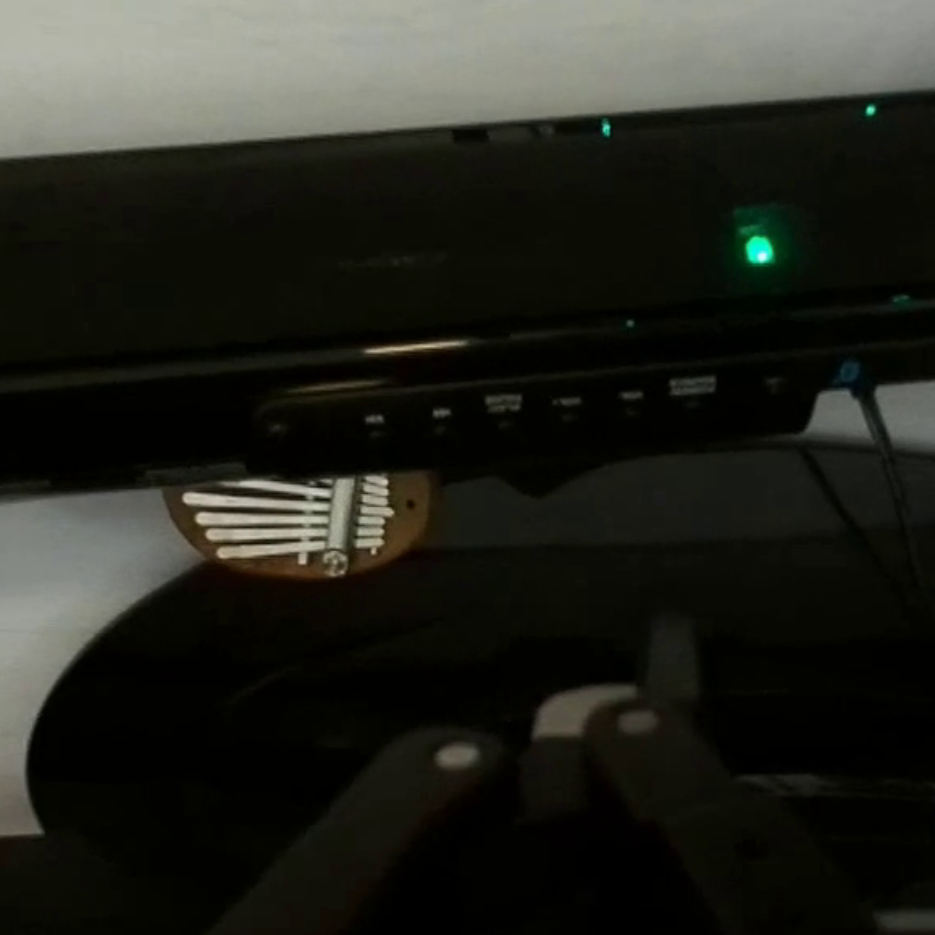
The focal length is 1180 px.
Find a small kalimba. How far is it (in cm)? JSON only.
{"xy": [301, 527], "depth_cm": 30.1}
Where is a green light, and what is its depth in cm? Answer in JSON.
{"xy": [758, 249], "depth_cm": 24.7}
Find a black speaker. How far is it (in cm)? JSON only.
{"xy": [252, 262], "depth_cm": 24.3}
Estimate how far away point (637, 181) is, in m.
0.254
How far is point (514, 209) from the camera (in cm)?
25.0
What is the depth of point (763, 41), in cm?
28.8
